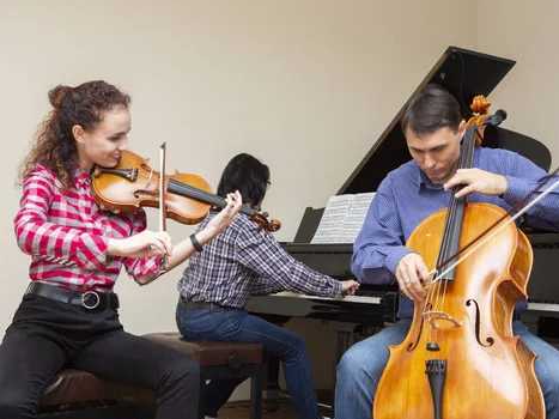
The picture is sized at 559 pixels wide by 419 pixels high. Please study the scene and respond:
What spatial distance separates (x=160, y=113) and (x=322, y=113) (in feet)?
3.48

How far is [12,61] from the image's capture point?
139 inches

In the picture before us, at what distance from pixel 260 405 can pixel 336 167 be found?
6.45 feet

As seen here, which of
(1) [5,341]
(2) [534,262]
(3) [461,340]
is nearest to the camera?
(3) [461,340]

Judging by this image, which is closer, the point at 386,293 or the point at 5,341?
the point at 5,341

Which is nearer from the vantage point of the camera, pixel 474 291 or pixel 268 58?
pixel 474 291

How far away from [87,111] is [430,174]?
0.96m

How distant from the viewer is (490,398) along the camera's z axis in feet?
4.92

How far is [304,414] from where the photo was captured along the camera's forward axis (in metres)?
3.18

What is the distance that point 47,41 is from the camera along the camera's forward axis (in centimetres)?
362

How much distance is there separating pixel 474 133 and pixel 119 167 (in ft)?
3.27

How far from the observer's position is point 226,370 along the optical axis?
283cm

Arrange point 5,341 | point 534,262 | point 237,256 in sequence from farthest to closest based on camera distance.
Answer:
point 237,256, point 534,262, point 5,341

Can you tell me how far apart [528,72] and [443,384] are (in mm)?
3731

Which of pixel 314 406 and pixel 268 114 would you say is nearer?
pixel 314 406

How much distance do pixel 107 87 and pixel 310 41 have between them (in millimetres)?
2544

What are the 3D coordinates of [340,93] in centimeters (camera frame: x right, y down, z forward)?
(38, -72, 457)

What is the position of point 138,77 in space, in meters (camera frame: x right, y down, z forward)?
(-0.74, -0.69, 3.85)

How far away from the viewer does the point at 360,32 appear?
469 cm

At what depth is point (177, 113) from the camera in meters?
3.97

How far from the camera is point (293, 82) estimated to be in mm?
4367

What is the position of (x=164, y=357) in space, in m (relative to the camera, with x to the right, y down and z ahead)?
(-0.31, 0.40, 1.98)

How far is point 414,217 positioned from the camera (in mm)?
2022
